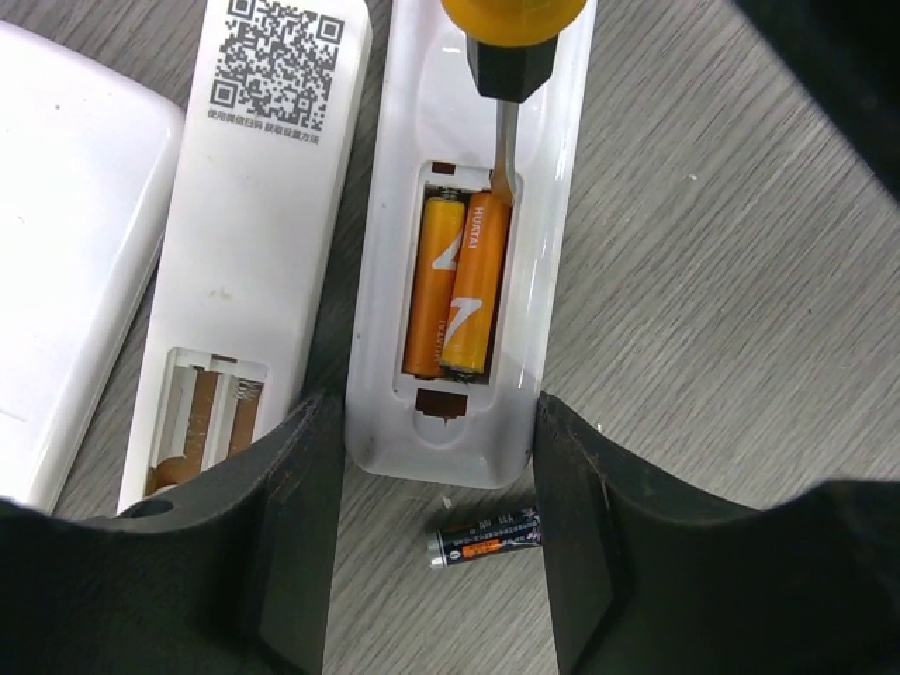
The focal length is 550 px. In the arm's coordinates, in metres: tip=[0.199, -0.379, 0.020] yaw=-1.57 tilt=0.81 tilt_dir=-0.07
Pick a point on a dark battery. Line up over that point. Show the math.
Dark battery: at (513, 530)
Where the gripper would land: (438, 408)
Error right in the picture ≈ 0.022 m
Error up in the picture ≈ -0.035 m
Picture right, in the arm's axes = (cos(yaw), sin(yaw)) = (cos(-1.57), sin(-1.57)) = (0.001, -1.000)
Picture up, in the arm's axes = (-sin(yaw), cos(yaw)) = (1.000, 0.001)
Move = error right · picture right + error up · picture up = 0.022 · (0.001, -1.000) + (-0.035) · (1.000, 0.001) = (-0.035, -0.022) m
New position = tip + move = (0.199, -0.379) + (-0.035, -0.022) = (0.164, -0.401) m
Distance to move = √((-0.035)² + (-0.022)²) = 0.041 m
Already lined up (within 0.02 m)? 0.041 ≥ 0.02, so no
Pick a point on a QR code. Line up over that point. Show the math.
QR code: at (279, 49)
Where the gripper would land: (438, 408)
Error right in the picture ≈ -0.037 m
Error up in the picture ≈ 0.085 m
Picture right, in the arm's axes = (cos(yaw), sin(yaw)) = (cos(-1.57), sin(-1.57)) = (0.001, -1.000)
Picture up, in the arm's axes = (-sin(yaw), cos(yaw)) = (1.000, 0.001)
Move = error right · picture right + error up · picture up = -0.037 · (0.001, -1.000) + 0.085 · (1.000, 0.001) = (0.085, 0.037) m
New position = tip + move = (0.199, -0.379) + (0.085, 0.037) = (0.284, -0.342) m
Distance to move = √(0.085² + 0.037²) = 0.093 m
Already lined up (within 0.02 m)? 0.093 ≥ 0.02, so no
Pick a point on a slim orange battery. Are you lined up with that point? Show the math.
Slim orange battery: at (445, 211)
Where the gripper would land: (438, 408)
Error right in the picture ≈ 0.000 m
Error up in the picture ≈ 0.050 m
Picture right, in the arm's axes = (cos(yaw), sin(yaw)) = (cos(-1.57), sin(-1.57)) = (0.001, -1.000)
Picture up, in the arm's axes = (-sin(yaw), cos(yaw)) = (1.000, 0.001)
Move = error right · picture right + error up · picture up = 0.000 · (0.001, -1.000) + 0.050 · (1.000, 0.001) = (0.050, 0.000) m
New position = tip + move = (0.199, -0.379) + (0.050, 0.000) = (0.249, -0.379) m
Distance to move = √(0.050² + 0.000²) = 0.050 m
Lined up (within 0.02 m)? 0.050 ≥ 0.02, so no
